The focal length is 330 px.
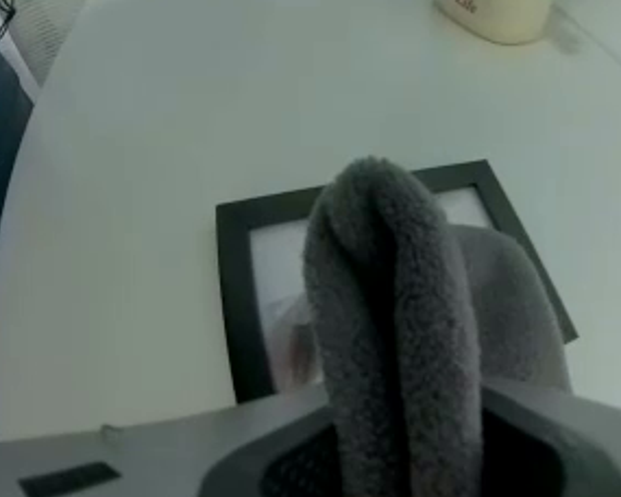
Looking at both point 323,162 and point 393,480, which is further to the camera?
point 323,162

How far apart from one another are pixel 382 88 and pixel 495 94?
0.308 feet

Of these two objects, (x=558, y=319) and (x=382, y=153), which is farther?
(x=382, y=153)

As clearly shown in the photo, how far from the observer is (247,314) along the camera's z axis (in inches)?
5.89

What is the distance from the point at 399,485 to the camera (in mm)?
67

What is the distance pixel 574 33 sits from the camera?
26.6 centimetres

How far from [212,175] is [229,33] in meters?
0.160

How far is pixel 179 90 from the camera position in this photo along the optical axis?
0.233m

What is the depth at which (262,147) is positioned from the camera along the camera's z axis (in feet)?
0.660

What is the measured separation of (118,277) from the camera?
0.174m

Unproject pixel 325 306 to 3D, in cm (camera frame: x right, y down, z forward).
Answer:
(0.3, 1.3, 7.7)

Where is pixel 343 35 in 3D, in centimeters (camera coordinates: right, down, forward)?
(1.9, -18.4, 25.5)

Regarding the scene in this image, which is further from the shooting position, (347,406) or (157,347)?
(157,347)

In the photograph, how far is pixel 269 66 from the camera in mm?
239

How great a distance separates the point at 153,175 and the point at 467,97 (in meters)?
0.224

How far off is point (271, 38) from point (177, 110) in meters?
0.105

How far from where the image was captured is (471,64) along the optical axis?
233 mm
